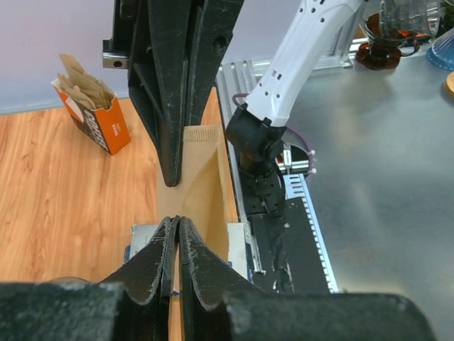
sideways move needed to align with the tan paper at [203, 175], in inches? right: 0.6
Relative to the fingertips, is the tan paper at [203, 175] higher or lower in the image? higher
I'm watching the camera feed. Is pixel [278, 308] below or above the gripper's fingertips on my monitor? below
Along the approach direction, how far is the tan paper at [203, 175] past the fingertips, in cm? 3.6
